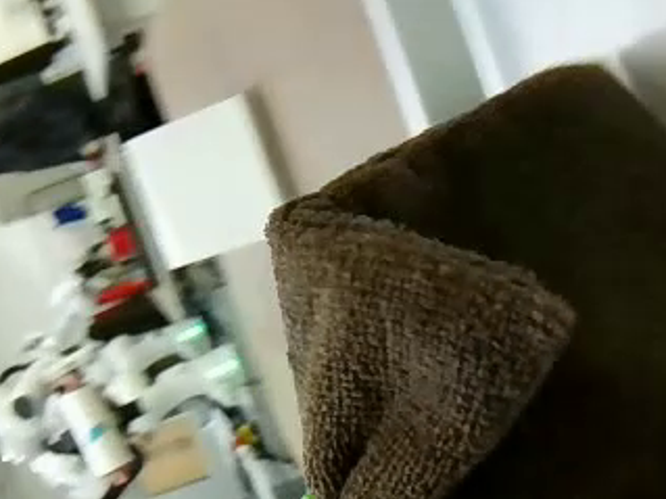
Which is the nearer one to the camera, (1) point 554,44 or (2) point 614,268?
(2) point 614,268

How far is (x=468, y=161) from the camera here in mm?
166

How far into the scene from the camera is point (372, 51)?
331 mm

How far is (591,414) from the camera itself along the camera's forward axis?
15.0 centimetres

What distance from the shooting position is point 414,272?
126 millimetres

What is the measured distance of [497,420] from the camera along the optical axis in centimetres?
12.1

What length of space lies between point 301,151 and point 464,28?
0.241 m

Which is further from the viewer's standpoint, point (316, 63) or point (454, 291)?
point (316, 63)

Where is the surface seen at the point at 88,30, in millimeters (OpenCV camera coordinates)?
(-560, -528, 1689)

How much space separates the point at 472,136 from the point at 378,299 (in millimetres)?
59

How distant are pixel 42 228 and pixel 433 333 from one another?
6193 mm

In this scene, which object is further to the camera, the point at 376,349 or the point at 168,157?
the point at 168,157

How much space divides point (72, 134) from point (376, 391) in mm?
2475

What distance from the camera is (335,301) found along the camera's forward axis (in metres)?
0.131

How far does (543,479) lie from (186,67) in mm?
646

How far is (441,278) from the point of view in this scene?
12.4 cm

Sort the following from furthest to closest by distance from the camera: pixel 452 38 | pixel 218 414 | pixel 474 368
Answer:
pixel 218 414
pixel 452 38
pixel 474 368

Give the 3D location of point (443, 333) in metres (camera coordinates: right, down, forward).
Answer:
(0.018, 0.013, 0.123)

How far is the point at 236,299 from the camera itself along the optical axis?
985mm

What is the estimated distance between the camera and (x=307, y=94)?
435 mm

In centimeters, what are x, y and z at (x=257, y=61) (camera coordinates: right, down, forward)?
(-4.8, -12.6, 50.0)

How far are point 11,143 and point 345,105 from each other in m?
2.269

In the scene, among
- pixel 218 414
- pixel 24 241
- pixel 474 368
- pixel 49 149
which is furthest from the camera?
pixel 24 241
